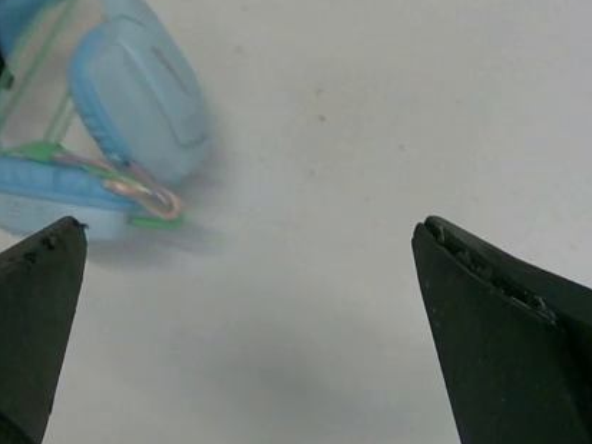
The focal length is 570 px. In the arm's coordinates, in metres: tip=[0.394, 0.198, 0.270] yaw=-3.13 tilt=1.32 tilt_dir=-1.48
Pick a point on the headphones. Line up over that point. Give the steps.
Headphones: at (122, 102)
Spot straight below the gripper: (379, 348)
Offset right in the image ~ -0.118 m
Offset up in the image ~ 0.126 m
Image right, in the arm's axes = (cos(yaw), sin(yaw)) = (cos(-3.13), sin(-3.13)) = (-1.000, -0.012)
Image up, in the arm's axes = (-sin(yaw), cos(yaw)) = (0.012, -1.000)
Move = offset right * image right + offset up * image up = -0.118 * (-1.000, -0.012) + 0.126 * (0.012, -1.000) = (0.120, -0.125) m
Goal = tip + move = (0.394, 0.198) + (0.120, -0.125) = (0.514, 0.073) m
Length of the move = sqrt(0.120**2 + (-0.125)**2) = 0.173 m
Already lined up (within 0.02 m)? 0.173 >= 0.02, so no
